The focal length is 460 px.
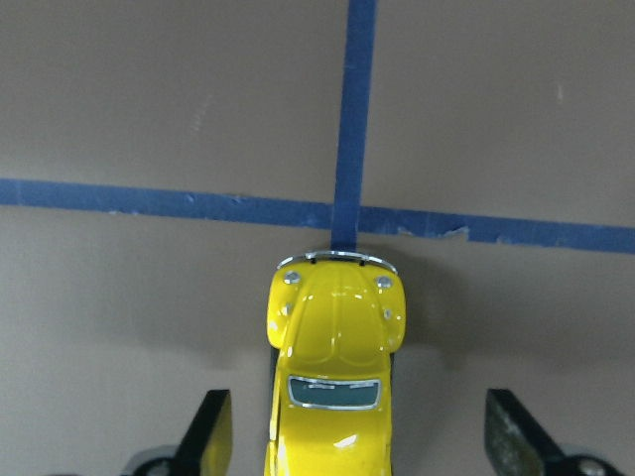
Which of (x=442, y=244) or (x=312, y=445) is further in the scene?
(x=442, y=244)

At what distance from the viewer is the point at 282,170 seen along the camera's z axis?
0.554 feet

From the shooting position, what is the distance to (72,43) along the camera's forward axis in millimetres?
163

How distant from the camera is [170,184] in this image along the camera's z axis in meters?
0.170

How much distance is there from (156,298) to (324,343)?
2.80 inches

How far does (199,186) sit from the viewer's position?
0.556 ft

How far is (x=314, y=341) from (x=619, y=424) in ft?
0.437

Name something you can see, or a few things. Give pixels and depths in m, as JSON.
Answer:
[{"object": "bench", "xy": [149, 100], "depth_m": 0.166}]

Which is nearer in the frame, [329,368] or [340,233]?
[329,368]

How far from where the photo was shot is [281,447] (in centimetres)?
14.4

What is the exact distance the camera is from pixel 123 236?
17.2cm

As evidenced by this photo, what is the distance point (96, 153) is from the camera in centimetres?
16.8

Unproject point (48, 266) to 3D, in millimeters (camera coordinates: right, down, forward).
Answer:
(-103, 10, 173)

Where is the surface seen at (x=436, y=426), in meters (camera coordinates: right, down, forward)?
(0.046, 0.074, 0.182)

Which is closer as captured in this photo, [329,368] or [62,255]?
[329,368]

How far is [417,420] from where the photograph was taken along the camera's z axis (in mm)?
182

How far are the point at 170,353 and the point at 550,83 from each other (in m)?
0.173

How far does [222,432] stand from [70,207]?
100 millimetres
